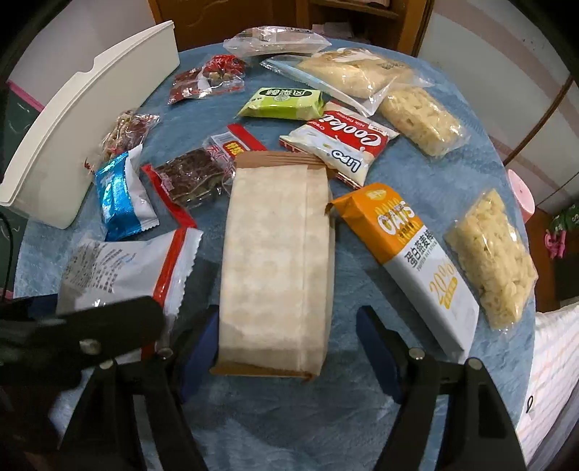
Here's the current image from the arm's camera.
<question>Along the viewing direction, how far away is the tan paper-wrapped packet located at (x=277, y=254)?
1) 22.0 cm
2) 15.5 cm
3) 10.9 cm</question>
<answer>3</answer>
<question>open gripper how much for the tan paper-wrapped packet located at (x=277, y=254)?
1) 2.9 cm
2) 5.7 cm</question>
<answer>2</answer>
